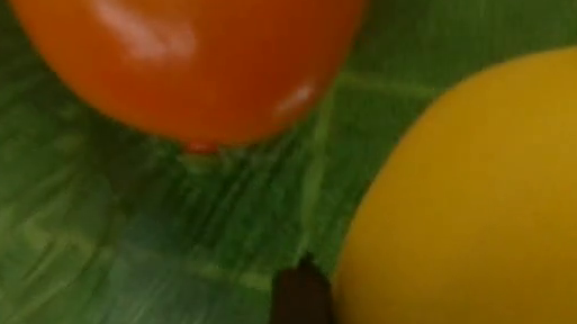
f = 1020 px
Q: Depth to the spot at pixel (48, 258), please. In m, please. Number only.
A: 0.187
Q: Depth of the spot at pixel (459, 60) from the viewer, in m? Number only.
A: 0.194
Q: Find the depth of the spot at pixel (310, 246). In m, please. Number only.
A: 0.193
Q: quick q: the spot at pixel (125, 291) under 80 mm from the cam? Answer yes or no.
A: no
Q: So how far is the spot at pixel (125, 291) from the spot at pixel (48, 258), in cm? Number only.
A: 1.6
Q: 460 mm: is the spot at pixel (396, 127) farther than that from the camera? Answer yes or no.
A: no
